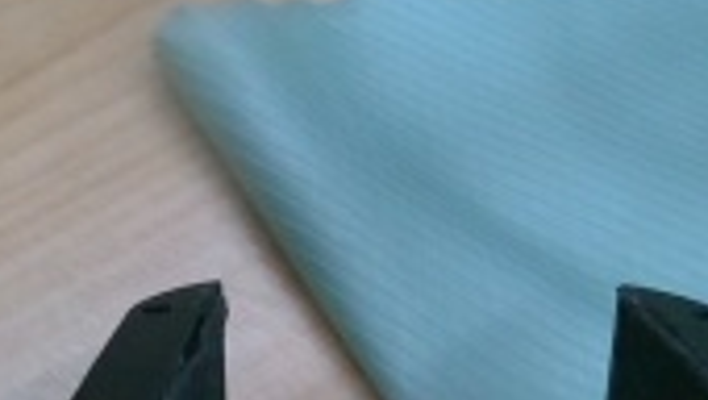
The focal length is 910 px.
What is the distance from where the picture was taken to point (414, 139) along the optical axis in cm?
15.6

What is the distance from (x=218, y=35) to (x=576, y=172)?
0.216 ft

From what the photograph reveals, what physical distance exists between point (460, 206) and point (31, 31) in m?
0.078

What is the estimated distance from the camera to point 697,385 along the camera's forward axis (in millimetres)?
77

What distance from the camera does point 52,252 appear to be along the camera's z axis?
135 mm

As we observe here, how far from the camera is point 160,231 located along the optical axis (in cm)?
13.9

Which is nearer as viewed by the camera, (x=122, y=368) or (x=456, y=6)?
(x=122, y=368)

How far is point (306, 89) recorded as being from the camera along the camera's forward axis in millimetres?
157

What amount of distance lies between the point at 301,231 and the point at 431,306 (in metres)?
0.023

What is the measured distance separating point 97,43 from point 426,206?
0.205ft

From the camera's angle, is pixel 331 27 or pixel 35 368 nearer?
pixel 35 368

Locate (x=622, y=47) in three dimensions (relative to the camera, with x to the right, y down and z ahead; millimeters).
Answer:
(50, -28, 175)

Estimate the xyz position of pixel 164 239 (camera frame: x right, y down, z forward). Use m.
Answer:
(-0.029, 0.006, 0.139)

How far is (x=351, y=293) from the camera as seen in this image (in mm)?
138

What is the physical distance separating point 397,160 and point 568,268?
3.3 centimetres

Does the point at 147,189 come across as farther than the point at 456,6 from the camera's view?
No

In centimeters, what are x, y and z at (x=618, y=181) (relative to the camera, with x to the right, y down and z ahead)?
(4.5, -0.3, 15.7)

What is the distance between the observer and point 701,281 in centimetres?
14.9

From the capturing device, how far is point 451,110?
0.160 m

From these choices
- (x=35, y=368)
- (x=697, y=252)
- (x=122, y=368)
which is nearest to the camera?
(x=122, y=368)

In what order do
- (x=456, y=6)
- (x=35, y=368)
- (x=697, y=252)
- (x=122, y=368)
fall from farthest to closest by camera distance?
(x=456, y=6) → (x=697, y=252) → (x=35, y=368) → (x=122, y=368)

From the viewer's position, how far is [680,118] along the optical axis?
0.167 metres

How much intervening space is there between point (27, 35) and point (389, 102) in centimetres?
6.3
